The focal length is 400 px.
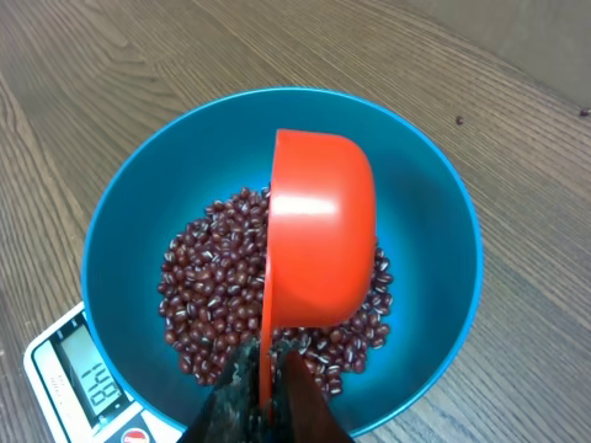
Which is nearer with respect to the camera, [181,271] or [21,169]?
[181,271]

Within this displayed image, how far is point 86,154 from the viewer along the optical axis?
33.0cm

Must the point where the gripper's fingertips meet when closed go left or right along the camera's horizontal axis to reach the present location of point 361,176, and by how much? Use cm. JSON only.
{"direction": "right", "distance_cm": 2.4}

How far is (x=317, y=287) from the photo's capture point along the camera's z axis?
112 mm

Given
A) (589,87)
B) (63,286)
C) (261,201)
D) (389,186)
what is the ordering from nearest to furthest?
(389,186) → (261,201) → (63,286) → (589,87)

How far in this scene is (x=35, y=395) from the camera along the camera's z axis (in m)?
0.236

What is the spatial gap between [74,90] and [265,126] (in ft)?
0.838

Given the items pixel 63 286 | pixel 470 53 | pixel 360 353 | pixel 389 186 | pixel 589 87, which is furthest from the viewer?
pixel 470 53

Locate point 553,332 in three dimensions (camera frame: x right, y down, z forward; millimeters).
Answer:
(154, 66, 245)

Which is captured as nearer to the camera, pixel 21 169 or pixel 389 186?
pixel 389 186

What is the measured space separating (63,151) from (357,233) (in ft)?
1.033

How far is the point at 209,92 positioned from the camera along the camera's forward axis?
36.1 centimetres

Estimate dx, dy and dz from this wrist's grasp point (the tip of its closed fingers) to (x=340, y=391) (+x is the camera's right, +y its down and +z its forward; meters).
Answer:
(0.025, 0.044, 0.091)

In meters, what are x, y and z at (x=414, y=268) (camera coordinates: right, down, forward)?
(0.061, 0.024, 0.209)

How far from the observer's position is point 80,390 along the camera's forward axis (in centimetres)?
22.1

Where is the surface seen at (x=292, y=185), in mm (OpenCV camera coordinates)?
(-1, -10, 113)

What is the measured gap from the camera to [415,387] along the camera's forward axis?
0.141 meters

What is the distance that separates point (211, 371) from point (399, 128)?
0.147 meters

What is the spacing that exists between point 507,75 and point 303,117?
23.8 centimetres

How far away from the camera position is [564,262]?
26.7 cm

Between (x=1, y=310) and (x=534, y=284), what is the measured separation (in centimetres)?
35.4

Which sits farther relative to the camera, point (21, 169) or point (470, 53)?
point (470, 53)

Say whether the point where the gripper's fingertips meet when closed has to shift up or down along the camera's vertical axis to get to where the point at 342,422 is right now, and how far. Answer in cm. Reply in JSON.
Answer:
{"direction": "down", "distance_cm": 4.0}

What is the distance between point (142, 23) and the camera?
1.378ft

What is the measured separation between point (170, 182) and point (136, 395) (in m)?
0.117

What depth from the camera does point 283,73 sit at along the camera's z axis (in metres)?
0.370

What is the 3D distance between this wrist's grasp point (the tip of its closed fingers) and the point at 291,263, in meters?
0.027
